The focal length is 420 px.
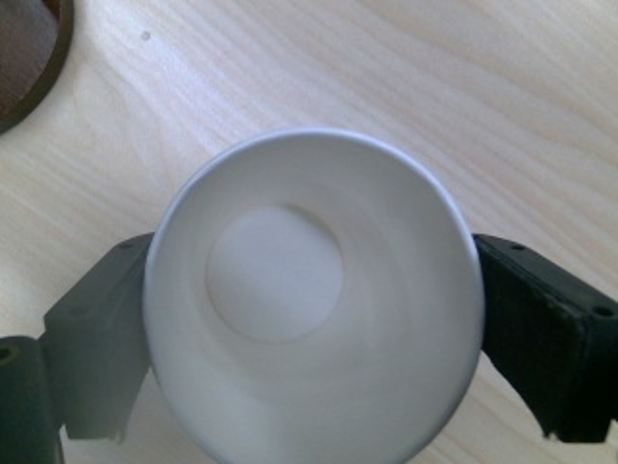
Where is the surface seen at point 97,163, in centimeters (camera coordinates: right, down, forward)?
(-8.0, -2.6, 15.3)

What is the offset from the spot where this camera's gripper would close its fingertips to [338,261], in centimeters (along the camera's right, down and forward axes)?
(1.1, 0.5, 4.8)

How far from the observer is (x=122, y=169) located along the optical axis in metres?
0.154

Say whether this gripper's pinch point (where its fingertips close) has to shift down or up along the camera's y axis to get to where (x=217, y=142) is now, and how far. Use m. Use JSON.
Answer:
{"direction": "up", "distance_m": 0.041}

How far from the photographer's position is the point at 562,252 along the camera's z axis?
7.19 inches

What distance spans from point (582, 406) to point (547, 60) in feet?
0.515

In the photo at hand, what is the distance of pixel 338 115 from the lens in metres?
0.166

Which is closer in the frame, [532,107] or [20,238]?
[20,238]

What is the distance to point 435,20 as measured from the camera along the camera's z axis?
171 millimetres

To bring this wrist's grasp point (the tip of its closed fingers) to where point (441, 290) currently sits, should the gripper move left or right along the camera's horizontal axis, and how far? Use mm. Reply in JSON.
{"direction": "right", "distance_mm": 29}

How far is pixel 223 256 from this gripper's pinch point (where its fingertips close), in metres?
0.053

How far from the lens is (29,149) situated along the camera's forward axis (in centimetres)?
14.9

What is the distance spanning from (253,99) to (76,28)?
71 millimetres

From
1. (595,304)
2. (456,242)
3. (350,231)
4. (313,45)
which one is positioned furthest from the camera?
(313,45)

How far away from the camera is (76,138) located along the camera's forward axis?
0.151 meters

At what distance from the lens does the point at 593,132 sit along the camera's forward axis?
0.183 metres

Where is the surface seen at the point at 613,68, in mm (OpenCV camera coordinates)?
(126, -68, 183)

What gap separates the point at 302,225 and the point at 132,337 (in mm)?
91

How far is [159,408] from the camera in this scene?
6.26 inches

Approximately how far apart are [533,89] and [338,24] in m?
0.085

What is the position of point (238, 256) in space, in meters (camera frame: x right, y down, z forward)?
(-0.027, 0.009, 0.156)

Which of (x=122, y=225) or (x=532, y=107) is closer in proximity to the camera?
(x=122, y=225)

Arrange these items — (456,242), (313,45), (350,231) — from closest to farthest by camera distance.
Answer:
(456,242) → (350,231) → (313,45)

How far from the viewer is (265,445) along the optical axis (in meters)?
0.083

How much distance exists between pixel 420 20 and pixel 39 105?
0.151 meters

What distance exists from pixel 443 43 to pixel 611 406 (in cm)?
14.6

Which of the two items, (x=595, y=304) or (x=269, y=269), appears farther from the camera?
(x=269, y=269)
